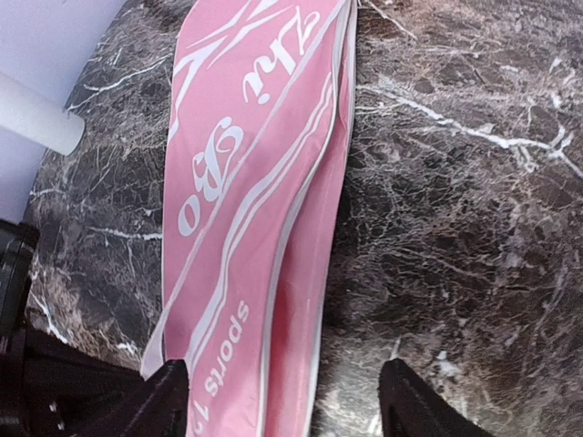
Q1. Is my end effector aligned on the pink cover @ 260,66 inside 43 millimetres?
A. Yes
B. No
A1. B.

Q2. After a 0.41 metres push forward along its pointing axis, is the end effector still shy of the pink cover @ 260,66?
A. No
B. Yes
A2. A.

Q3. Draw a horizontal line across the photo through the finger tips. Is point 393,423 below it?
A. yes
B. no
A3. A.

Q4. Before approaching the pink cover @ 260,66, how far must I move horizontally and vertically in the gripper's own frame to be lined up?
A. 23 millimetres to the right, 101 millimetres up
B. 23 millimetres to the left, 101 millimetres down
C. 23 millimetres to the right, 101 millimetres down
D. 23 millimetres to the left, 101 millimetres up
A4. D.

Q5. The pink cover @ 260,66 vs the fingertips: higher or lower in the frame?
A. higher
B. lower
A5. A.

